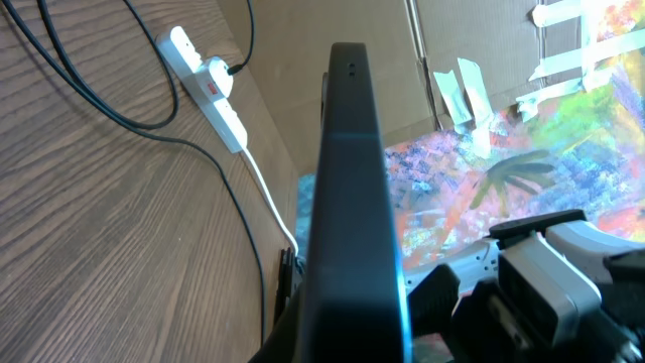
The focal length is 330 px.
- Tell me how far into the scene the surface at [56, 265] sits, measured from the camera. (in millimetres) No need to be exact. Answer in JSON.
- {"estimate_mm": 216}
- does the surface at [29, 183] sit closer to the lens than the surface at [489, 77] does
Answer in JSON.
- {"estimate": true}
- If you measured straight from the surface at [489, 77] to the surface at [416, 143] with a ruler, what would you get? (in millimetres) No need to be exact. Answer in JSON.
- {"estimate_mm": 265}
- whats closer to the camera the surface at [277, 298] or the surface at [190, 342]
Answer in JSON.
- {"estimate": "surface at [190, 342]"}
